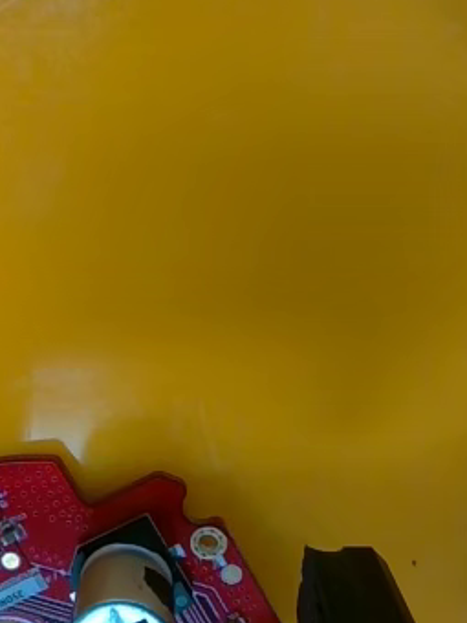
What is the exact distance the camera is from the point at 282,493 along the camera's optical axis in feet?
0.426

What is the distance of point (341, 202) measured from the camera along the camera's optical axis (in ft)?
0.362

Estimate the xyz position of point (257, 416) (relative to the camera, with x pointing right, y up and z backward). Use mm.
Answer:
(4, -17, -123)

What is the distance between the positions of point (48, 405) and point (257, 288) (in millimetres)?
39

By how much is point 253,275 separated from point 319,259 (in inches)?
0.41

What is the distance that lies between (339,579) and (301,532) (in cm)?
3.4

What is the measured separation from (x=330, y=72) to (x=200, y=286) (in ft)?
0.122

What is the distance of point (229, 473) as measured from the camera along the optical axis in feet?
0.416

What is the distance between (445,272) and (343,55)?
0.038 meters

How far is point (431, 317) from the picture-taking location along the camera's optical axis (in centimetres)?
12.0

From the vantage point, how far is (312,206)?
0.110 m

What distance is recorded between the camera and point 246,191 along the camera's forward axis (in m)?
0.107

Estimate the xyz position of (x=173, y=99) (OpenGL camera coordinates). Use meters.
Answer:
(-0.009, 0.030, -0.100)

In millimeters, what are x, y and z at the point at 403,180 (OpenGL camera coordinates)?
(25, 20, -110)

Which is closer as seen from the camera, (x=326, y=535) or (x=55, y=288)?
(x=55, y=288)

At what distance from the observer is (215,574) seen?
5.02 inches

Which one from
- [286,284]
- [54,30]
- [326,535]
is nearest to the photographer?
[54,30]

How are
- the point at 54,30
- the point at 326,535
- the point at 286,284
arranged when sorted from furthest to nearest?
the point at 326,535 > the point at 286,284 > the point at 54,30

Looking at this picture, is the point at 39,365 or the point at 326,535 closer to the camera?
the point at 39,365

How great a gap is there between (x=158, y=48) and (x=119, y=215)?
0.025 m

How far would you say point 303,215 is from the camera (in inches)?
4.34

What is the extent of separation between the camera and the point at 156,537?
12.3 cm

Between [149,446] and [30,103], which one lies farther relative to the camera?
[149,446]
